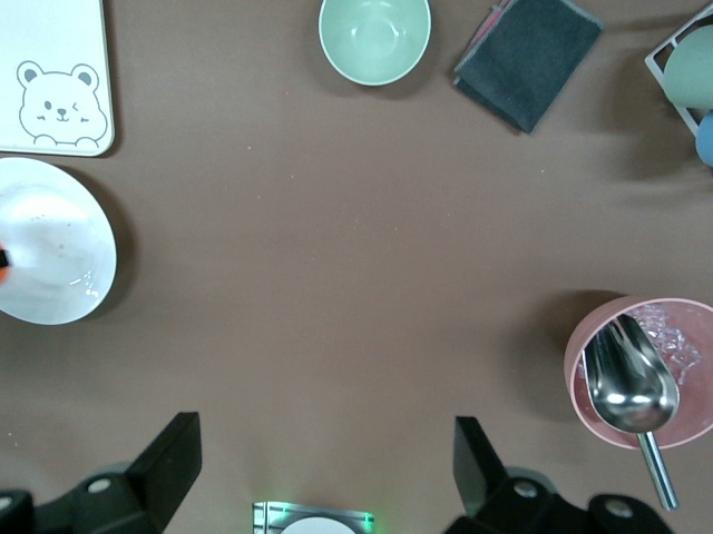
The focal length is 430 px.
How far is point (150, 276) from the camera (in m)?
0.605
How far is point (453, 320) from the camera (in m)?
0.595
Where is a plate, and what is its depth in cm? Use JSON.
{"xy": [58, 244], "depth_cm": 59.7}
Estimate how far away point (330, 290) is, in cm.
59.5
